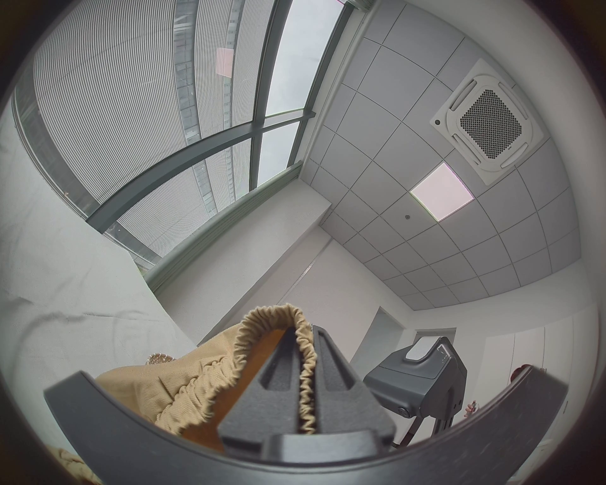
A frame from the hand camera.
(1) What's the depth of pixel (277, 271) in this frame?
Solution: around 2.80 m
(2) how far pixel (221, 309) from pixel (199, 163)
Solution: around 1.53 m
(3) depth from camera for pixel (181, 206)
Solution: around 1.26 m
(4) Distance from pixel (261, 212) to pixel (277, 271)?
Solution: around 1.06 m
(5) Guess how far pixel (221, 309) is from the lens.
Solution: around 1.67 m
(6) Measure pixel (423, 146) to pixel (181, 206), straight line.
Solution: around 2.54 m
